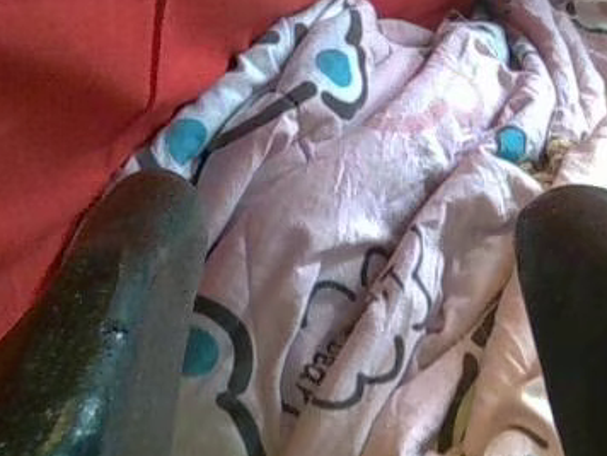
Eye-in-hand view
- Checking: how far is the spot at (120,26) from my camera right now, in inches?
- Approx. 8.5 inches
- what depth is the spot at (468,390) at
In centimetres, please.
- Approx. 33.9 centimetres
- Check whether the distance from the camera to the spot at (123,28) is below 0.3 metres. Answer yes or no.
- Yes
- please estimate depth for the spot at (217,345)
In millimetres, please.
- Approx. 344 millimetres
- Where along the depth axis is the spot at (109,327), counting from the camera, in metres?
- Approx. 0.066 metres
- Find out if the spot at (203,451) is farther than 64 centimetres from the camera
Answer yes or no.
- No
